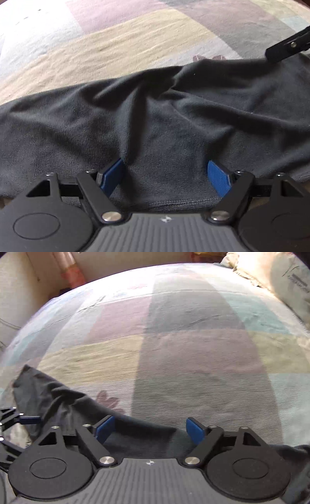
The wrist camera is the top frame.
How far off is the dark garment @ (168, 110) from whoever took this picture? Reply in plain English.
Its depth is about 17.9 centimeters.
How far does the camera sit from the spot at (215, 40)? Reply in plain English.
Maybe 24.5 centimeters.
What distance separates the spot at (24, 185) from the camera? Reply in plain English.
I'd estimate 13.6 centimeters.
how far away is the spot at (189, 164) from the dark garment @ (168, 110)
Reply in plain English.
I'd say 5.7 centimeters.
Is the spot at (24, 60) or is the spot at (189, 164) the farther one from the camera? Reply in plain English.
My answer is the spot at (24, 60).
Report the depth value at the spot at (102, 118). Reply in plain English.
I'd say 17.6 centimeters.
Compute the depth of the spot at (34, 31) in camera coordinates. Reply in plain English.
Estimated at 28.1 centimeters.
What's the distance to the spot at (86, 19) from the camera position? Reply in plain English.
Approximately 28.8 centimeters.
